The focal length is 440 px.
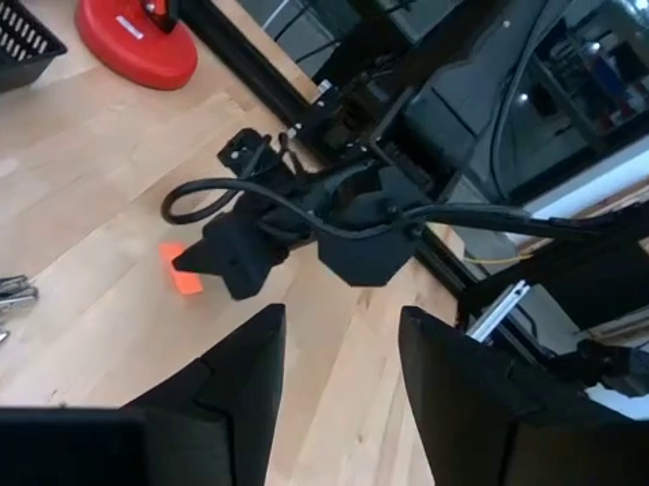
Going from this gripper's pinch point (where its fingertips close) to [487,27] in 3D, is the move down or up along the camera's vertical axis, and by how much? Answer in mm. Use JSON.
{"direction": "up", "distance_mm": 174}

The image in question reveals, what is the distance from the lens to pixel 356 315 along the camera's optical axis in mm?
572

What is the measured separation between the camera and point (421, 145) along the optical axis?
0.31m

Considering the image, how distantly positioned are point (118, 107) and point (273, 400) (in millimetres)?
476

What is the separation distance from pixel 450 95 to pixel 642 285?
3.87m

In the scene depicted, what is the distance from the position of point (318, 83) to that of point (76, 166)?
27.36 inches

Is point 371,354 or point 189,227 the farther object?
point 371,354

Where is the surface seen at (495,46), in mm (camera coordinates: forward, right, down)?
(321, 122, -141)

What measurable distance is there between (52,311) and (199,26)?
0.49 metres

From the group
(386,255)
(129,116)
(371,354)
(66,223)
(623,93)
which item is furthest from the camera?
(623,93)

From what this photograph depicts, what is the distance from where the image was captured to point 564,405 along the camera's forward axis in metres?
0.06

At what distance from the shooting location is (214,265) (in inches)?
12.37

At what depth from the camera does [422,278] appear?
73.0cm

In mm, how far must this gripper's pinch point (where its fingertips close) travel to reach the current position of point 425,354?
27

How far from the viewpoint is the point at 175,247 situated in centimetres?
43.2

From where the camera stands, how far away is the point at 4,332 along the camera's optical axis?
29.4cm

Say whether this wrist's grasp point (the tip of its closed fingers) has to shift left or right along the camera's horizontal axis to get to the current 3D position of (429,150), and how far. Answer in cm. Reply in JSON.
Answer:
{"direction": "right", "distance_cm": 7.0}

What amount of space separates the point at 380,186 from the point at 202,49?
46.6 centimetres

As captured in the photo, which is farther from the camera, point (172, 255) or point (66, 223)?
point (172, 255)

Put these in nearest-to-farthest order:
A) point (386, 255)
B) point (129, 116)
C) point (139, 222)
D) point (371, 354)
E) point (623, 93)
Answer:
point (386, 255) < point (139, 222) < point (129, 116) < point (371, 354) < point (623, 93)

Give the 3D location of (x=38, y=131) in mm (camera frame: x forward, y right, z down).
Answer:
(391, -267, -104)

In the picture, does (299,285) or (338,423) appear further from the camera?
(299,285)

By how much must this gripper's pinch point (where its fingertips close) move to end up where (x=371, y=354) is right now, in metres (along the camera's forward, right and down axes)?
(0.445, 0.054, 0.121)

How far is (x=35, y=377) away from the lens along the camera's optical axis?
29.7 cm

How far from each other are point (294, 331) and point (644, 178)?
3.54m

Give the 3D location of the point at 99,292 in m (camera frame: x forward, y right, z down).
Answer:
(0.358, -0.190, 0.042)

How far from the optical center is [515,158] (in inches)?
139.40
